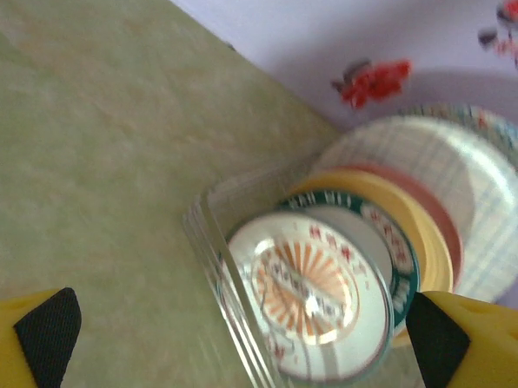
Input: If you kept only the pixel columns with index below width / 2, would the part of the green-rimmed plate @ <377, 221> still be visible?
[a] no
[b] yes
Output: a
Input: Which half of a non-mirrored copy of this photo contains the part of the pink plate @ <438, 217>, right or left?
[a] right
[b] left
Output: a
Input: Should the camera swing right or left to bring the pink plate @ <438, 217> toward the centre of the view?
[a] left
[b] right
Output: b
